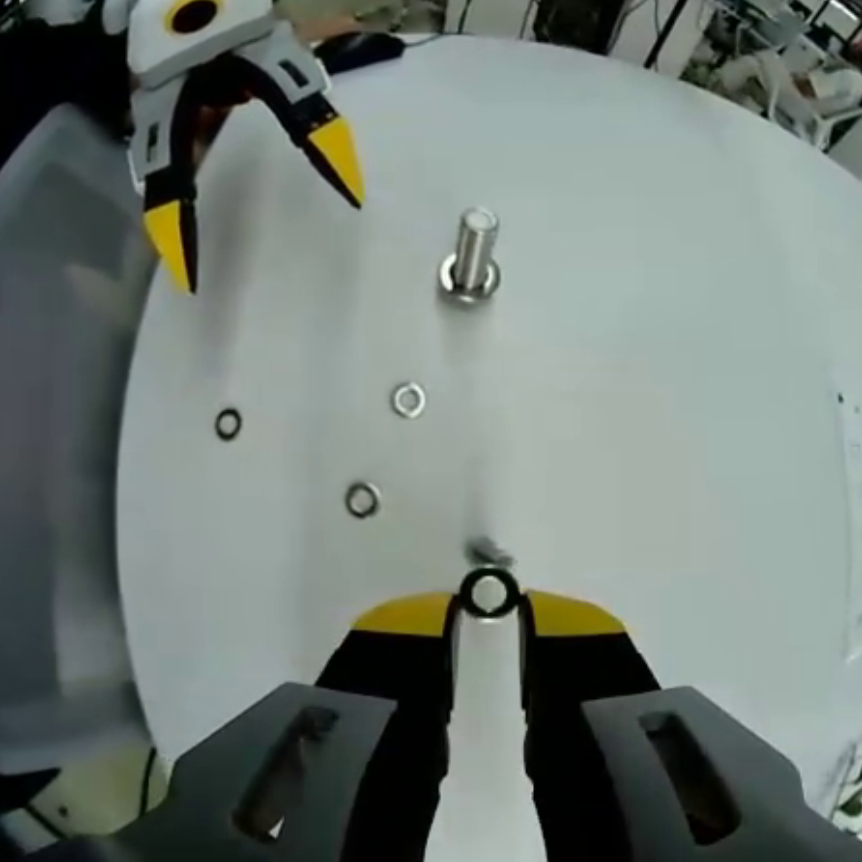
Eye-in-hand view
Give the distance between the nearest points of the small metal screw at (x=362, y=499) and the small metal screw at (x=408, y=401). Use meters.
0.042
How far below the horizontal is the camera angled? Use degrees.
78
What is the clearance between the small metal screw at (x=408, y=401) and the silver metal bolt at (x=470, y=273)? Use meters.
0.052
